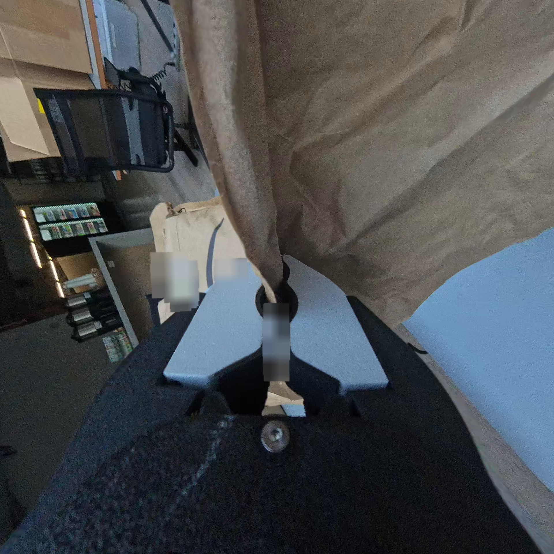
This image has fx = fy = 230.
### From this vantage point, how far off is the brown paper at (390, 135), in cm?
11.4 centimeters

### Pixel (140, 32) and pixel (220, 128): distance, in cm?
382.3 centimeters

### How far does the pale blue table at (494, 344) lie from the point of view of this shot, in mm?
316 millimeters

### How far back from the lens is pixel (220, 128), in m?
0.063 meters

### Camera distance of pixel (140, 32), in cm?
248.7 centimeters

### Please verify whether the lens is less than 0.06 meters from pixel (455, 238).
Nope

